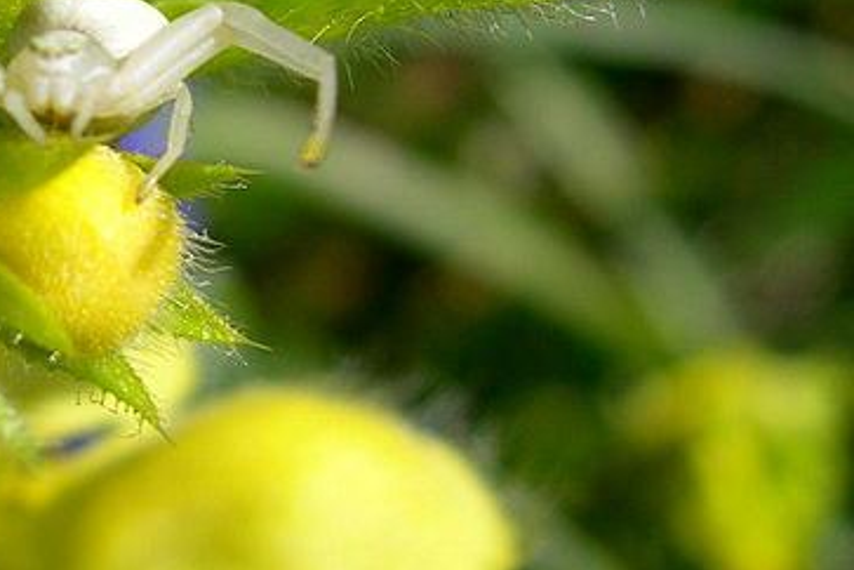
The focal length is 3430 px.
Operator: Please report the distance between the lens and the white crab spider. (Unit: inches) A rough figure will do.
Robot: 3
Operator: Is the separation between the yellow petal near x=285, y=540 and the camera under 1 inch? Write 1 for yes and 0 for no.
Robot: 0
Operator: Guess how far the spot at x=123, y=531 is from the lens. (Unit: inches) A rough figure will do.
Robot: 3
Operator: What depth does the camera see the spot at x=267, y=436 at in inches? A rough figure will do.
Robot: 3
